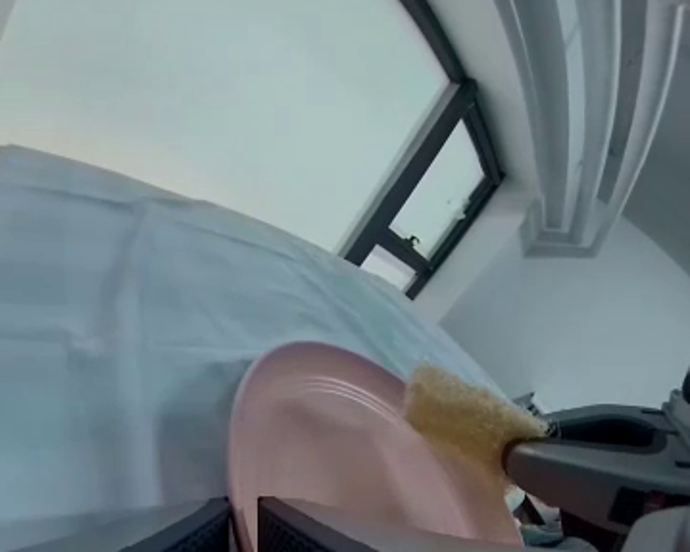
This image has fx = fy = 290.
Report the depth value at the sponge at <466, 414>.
Measured from the camera, the sponge at <466, 414> is 162 millimeters away.
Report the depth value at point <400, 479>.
Measured from the camera, point <400, 479> is 185 millimeters away.
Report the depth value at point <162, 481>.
Measured from the camera, point <162, 481> is 80 millimeters away.
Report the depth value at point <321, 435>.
Measured from the camera, point <321, 435> is 165 millimeters away.
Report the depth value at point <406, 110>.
Measured from the camera, point <406, 110> is 1309 millimeters away.
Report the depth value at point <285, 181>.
Measured from the camera, point <285, 181> is 1112 millimeters away.
